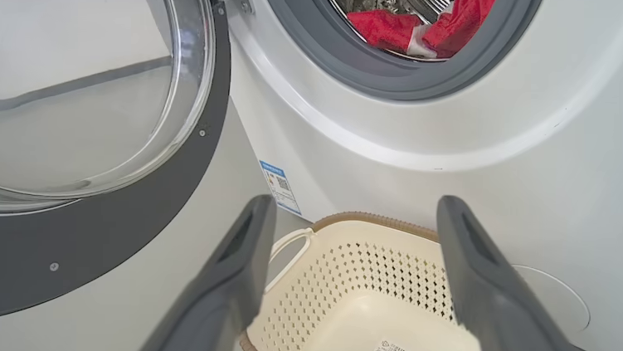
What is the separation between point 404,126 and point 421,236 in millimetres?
132

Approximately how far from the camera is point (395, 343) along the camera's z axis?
1.670 ft

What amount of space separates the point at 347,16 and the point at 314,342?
1.362ft

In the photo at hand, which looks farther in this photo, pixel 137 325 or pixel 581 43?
pixel 137 325

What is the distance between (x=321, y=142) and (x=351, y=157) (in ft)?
0.162

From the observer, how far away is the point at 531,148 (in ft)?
1.040

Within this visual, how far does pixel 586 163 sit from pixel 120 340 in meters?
0.626

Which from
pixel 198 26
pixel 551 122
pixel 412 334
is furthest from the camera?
pixel 412 334

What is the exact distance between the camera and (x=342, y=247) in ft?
1.795

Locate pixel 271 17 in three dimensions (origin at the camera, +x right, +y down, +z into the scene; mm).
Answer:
(-48, -190, 478)

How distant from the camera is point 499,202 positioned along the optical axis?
0.376 metres

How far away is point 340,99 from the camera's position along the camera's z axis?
476mm

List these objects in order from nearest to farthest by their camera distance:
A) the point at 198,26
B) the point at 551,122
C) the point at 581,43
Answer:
1. the point at 581,43
2. the point at 551,122
3. the point at 198,26

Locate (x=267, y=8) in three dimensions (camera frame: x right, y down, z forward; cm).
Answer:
(-5.3, -19.8, 47.2)

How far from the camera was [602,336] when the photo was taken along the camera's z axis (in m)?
0.390

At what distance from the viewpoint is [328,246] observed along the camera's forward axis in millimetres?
539

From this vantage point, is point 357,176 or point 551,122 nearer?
point 551,122

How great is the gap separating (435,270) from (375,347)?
0.124m

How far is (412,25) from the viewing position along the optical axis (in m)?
0.464

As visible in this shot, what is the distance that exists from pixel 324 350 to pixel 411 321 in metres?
0.115

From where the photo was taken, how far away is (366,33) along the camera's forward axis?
46.7cm

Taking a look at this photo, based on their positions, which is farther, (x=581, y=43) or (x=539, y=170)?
(x=539, y=170)

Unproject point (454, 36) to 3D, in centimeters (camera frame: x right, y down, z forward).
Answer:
(14.7, -14.3, 39.8)
